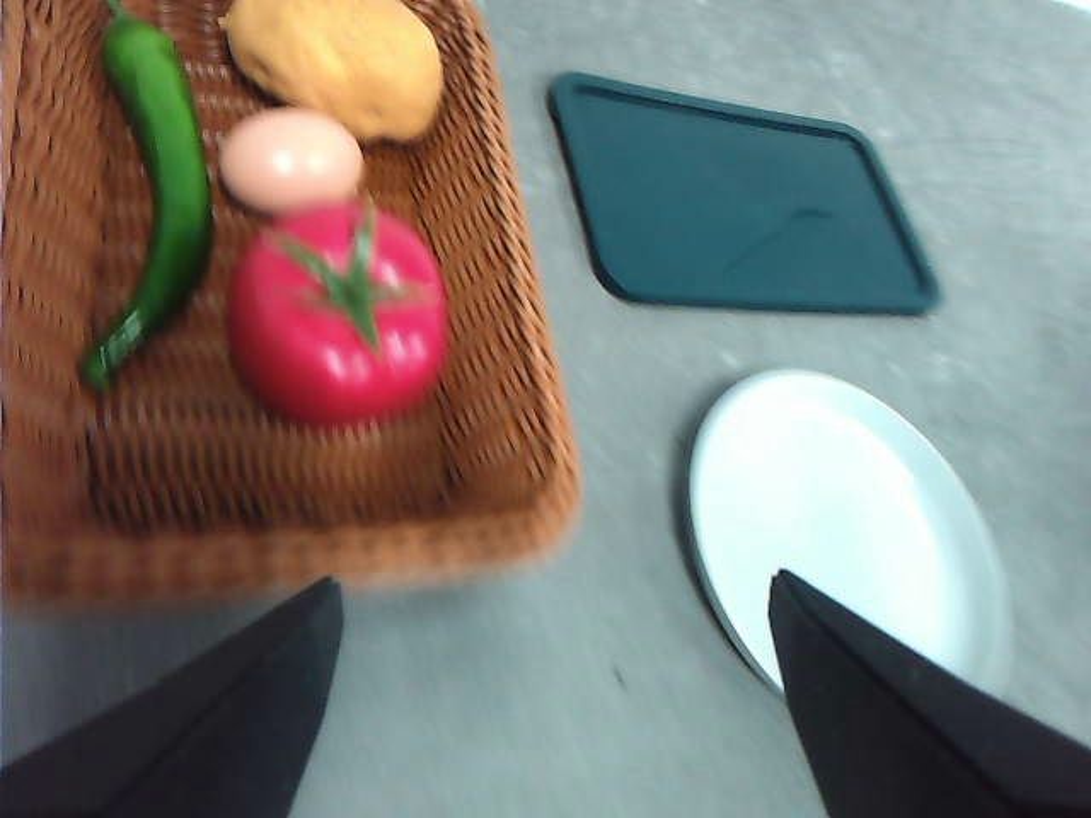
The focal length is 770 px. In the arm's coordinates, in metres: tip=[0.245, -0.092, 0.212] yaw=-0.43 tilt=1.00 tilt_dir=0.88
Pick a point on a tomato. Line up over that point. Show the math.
Tomato: pixel (338, 341)
Spot straight below the gripper: (362, 781)
Gap right in the image: about -0.038 m
Gap up in the image: about 0.124 m
Image right, in the arm's axes = (cos(yaw), sin(yaw)) = (cos(-0.43), sin(-0.43)) = (0.909, -0.417)
Image up, in the arm's axes = (-sin(yaw), cos(yaw)) = (0.417, 0.909)
Move = gap right * image right + gap up * image up = -0.038 * (0.909, -0.417) + 0.124 * (0.417, 0.909) = (0.017, 0.129) m
New position = tip + move = (0.245, -0.092) + (0.017, 0.129) = (0.262, 0.037) m
Distance to move = sqrt(0.017^2 + 0.129^2) = 0.130 m
Lined up before moving (within 0.02 m)? 0.130 >= 0.02, so no
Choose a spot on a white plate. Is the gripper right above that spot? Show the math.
White plate: pixel (815, 484)
Spot straight below the gripper: (362, 781)
Gap right in the image: about 0.219 m
Gap up in the image: about 0.153 m
Image right, in the arm's axes = (cos(yaw), sin(yaw)) = (cos(-0.43), sin(-0.43)) = (0.909, -0.417)
Image up, in the arm's axes = (-sin(yaw), cos(yaw)) = (0.417, 0.909)
Move = gap right * image right + gap up * image up = 0.219 * (0.909, -0.417) + 0.153 * (0.417, 0.909) = (0.263, 0.048) m
New position = tip + move = (0.245, -0.092) + (0.263, 0.048) = (0.508, -0.044) m
Distance to move = sqrt(0.263^2 + 0.048^2) = 0.267 m
Lined up (within 0.02 m)? 0.267 >= 0.02, so no
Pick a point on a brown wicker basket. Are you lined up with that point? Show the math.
Brown wicker basket: pixel (157, 489)
Spot straight below the gripper: (362, 781)
Gap right in the image: about -0.089 m
Gap up in the image: about 0.090 m
Image right, in the arm's axes = (cos(yaw), sin(yaw)) = (cos(-0.43), sin(-0.43)) = (0.909, -0.417)
Image up, in the arm's axes = (-sin(yaw), cos(yaw)) = (0.417, 0.909)
Move = gap right * image right + gap up * image up = -0.089 * (0.909, -0.417) + 0.090 * (0.417, 0.909) = (-0.043, 0.119) m
New position = tip + move = (0.245, -0.092) + (-0.043, 0.119) = (0.202, 0.027) m
Distance to move = sqrt((-0.043)^2 + 0.119^2) = 0.127 m
Lined up (within 0.02 m)? 0.127 >= 0.02, so no
